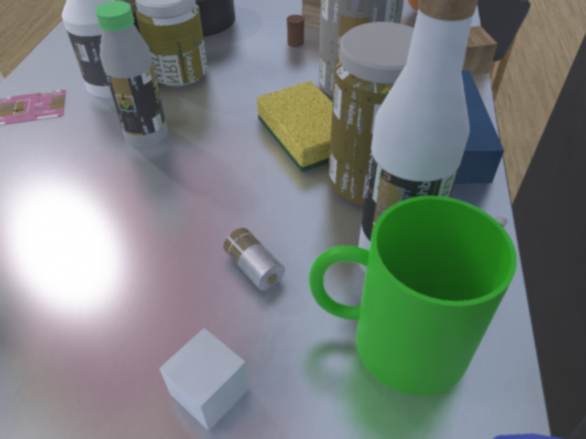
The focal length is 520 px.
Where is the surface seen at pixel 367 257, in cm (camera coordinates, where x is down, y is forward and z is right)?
(2.3, 31.8, 4.6)

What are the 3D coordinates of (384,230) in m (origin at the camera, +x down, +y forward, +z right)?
(0.007, 0.329, 0.058)

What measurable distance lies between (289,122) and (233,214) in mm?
115

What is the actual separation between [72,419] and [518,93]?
2.23 m

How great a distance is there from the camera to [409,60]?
0.30m

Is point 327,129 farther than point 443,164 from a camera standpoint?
Yes

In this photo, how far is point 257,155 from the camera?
20.74 inches

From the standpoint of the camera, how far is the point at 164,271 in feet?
1.41

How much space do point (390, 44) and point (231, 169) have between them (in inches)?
7.82

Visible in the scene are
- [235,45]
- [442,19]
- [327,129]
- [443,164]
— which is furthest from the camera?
[235,45]

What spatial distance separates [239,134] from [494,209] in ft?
0.87

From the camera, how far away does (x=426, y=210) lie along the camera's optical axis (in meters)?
0.34

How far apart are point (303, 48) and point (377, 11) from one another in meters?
0.18

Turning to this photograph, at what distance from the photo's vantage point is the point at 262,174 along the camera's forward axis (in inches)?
20.00

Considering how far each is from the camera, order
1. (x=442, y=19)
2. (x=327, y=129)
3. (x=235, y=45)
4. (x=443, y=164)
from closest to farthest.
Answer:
(x=442, y=19) → (x=443, y=164) → (x=327, y=129) → (x=235, y=45)

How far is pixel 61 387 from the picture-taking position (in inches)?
14.21

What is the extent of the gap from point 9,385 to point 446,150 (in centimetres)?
33.3

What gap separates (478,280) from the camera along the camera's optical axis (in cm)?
34.7

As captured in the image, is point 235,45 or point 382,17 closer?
point 382,17

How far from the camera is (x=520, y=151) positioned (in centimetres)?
192.5

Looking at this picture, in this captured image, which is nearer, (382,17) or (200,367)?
(200,367)

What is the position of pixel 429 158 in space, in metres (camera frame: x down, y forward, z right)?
(-0.037, 0.318, 0.083)

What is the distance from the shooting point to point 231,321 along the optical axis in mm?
396
